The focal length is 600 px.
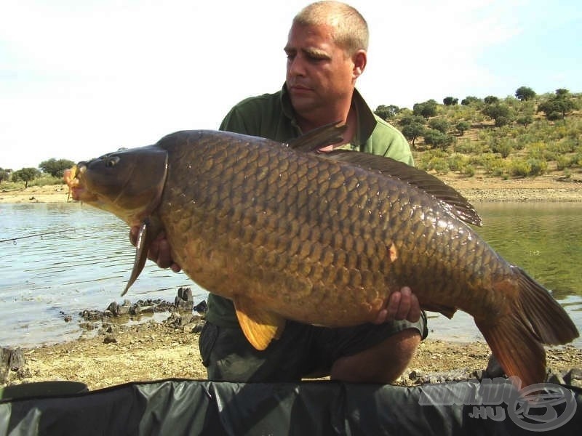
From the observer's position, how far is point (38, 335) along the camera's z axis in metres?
5.20

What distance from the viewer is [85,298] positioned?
6.69 meters

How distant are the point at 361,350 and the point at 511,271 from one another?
757mm

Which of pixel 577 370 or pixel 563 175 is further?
pixel 563 175

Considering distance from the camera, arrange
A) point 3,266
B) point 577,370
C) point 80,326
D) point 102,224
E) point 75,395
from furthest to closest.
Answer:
point 102,224 → point 3,266 → point 80,326 → point 577,370 → point 75,395

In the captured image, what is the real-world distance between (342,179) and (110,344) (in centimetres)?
338

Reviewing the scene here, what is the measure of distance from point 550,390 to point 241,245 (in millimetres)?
1263

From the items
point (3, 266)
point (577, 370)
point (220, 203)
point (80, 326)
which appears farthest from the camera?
point (3, 266)

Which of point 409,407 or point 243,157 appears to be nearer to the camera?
point 243,157

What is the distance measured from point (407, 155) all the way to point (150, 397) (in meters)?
1.50

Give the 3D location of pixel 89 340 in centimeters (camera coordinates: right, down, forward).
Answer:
(-162, 99, 486)

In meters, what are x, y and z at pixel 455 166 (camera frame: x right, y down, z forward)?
(6.12, -1.91, 22.45)

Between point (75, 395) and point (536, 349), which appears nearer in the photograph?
point (536, 349)

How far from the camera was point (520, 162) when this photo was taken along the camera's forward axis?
70.5 feet

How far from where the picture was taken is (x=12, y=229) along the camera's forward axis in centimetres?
1579

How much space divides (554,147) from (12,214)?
20842 millimetres

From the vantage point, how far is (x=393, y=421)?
2328 millimetres

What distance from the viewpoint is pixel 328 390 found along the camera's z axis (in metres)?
2.36

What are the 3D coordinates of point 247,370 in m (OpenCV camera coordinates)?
(-0.18, 0.64, 2.53)

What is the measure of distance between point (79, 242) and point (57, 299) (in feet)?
20.0

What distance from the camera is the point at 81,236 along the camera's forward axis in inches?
540

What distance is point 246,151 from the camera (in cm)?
191

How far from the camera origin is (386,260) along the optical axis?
1845mm
